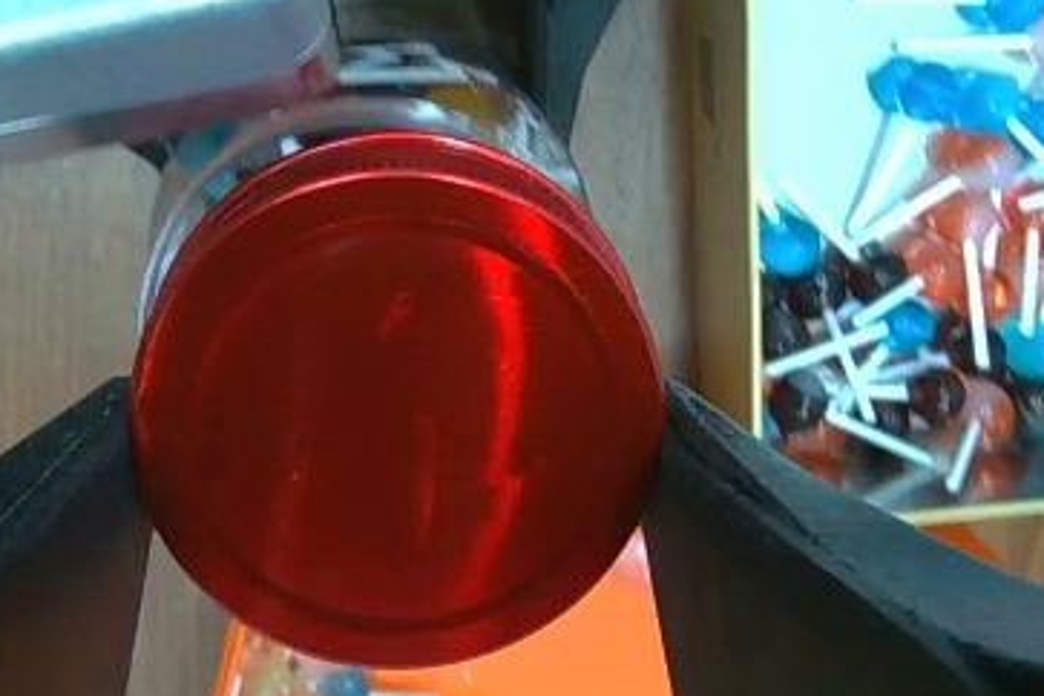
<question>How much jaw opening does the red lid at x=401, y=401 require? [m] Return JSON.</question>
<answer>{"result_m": 0.059}</answer>
